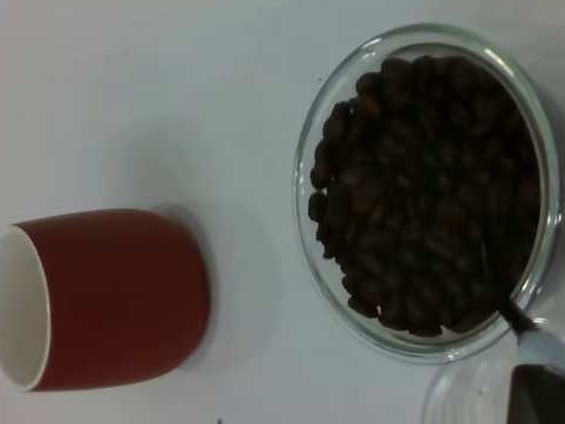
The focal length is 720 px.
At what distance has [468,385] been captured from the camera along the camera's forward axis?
10.40 inches

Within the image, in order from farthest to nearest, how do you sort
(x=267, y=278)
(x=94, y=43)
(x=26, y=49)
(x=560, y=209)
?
(x=26, y=49) → (x=94, y=43) → (x=267, y=278) → (x=560, y=209)

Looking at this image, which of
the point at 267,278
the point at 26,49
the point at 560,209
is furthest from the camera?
the point at 26,49

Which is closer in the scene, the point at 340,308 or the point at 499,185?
the point at 499,185

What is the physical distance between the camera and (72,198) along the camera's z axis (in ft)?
1.611

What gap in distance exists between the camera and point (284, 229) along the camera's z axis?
0.335m

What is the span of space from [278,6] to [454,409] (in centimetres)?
19.1

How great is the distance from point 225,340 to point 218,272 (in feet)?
0.115

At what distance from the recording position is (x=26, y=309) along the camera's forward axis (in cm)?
37.7

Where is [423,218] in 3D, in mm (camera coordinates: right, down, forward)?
(38, 2, 191)

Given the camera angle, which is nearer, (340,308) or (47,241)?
(340,308)

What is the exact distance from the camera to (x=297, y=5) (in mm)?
322

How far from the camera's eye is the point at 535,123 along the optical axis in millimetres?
170

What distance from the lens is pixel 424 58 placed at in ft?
0.634

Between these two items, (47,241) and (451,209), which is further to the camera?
(47,241)

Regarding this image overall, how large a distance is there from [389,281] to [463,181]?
0.036 metres

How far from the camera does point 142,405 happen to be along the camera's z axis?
1.433ft

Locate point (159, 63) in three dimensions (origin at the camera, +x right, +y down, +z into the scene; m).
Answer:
(-0.068, -0.083, 0.406)

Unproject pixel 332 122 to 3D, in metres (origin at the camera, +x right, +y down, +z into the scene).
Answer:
(0.014, -0.026, 0.209)

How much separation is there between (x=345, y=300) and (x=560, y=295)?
3.03 inches

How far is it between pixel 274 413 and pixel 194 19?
205 millimetres

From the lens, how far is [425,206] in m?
0.191

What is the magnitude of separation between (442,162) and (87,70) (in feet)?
1.099
